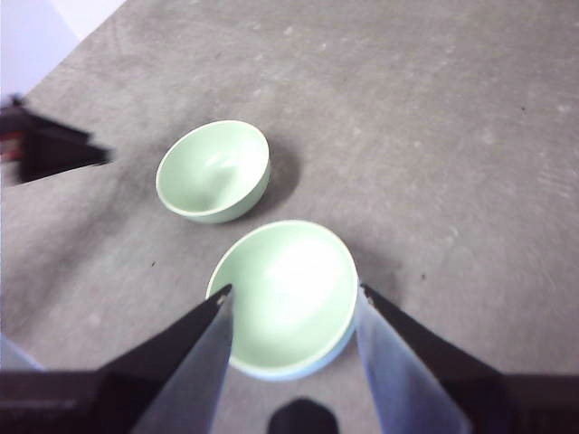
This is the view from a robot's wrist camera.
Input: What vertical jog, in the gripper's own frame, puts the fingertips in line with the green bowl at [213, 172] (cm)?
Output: 6.3 down
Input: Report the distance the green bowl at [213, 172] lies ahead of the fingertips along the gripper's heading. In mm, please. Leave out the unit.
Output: 386
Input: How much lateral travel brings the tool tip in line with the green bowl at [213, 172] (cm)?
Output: 10.4 to the left
